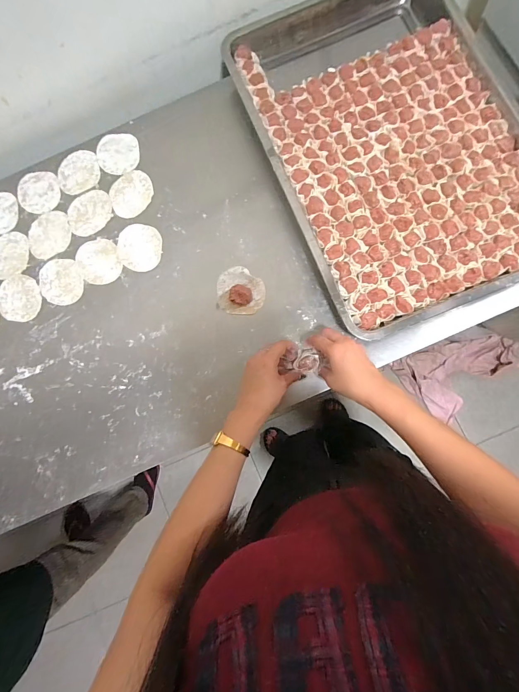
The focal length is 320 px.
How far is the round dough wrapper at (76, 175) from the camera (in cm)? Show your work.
Endpoints: (79, 149), (79, 194)
True span ≈ 8.4 cm
Span in pixels = 194 - 149 = 45 px
Depth = focal length × true span / span in pixels = 320 × 8.4 / 45 = 59.7 cm
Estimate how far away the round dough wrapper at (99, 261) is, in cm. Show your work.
Endpoints: (91, 240), (106, 284)
True span ≈ 8.3 cm
Span in pixels = √((106 - 91)² + (284 - 240)²) = 46 px
Depth = focal length × true span / span in pixels = 320 × 8.3 / 46 = 57.7 cm
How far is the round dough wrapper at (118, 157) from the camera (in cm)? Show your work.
Endpoints: (96, 154), (140, 154)
True span ≈ 8.3 cm
Span in pixels = 140 - 96 = 44 px
Depth = focal length × true span / span in pixels = 320 × 8.3 / 44 = 60.4 cm
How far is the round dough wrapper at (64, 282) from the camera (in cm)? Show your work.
Endpoints: (61, 258), (61, 306)
True span ≈ 8.5 cm
Span in pixels = 306 - 258 = 48 px
Depth = focal length × true span / span in pixels = 320 × 8.5 / 48 = 56.7 cm
